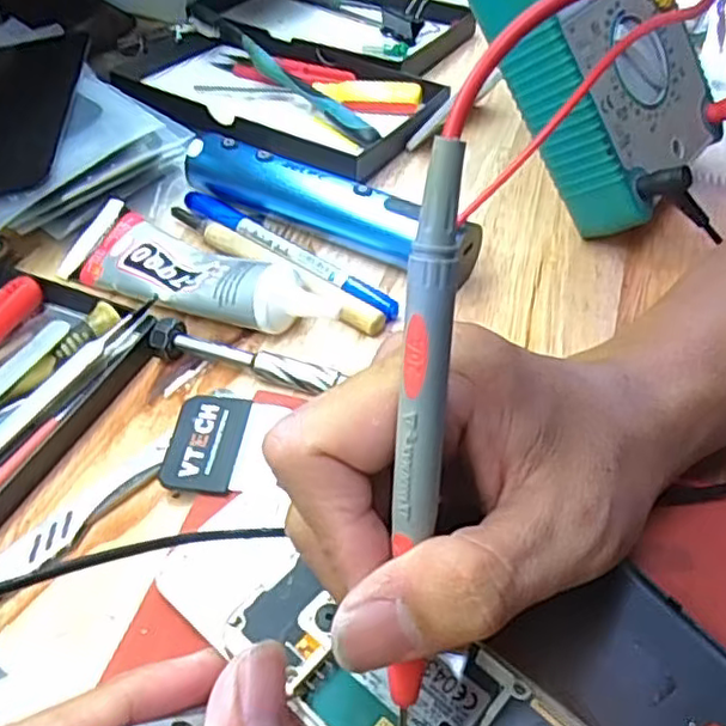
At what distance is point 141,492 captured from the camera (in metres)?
0.261

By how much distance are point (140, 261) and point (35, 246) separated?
68 mm

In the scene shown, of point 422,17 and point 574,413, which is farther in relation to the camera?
point 422,17

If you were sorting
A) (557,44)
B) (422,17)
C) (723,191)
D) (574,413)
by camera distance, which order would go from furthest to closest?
1. (422,17)
2. (723,191)
3. (557,44)
4. (574,413)

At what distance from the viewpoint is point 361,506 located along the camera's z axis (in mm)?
163

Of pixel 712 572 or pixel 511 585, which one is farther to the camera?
pixel 712 572

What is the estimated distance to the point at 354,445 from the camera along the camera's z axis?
0.160m

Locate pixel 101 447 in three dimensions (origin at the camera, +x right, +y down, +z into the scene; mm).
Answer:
(-98, 32, 279)

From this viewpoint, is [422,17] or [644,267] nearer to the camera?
[644,267]

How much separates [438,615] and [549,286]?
212mm

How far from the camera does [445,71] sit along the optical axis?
1.606 feet

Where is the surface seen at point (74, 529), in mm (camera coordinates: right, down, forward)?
(-97, 56, 249)

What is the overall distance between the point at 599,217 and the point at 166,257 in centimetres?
19.8

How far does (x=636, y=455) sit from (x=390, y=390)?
7.2 centimetres

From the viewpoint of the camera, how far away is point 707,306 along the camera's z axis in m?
0.244

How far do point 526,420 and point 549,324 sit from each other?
15.3cm

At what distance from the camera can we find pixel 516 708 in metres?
0.189

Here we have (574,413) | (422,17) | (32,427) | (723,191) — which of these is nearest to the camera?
(574,413)

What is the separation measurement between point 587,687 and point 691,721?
0.028 m

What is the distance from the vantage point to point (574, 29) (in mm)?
307

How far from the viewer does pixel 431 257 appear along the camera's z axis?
146 millimetres

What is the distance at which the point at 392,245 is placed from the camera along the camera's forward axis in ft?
1.088

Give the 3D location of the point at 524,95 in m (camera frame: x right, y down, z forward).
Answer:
(0.071, -0.117, 0.325)
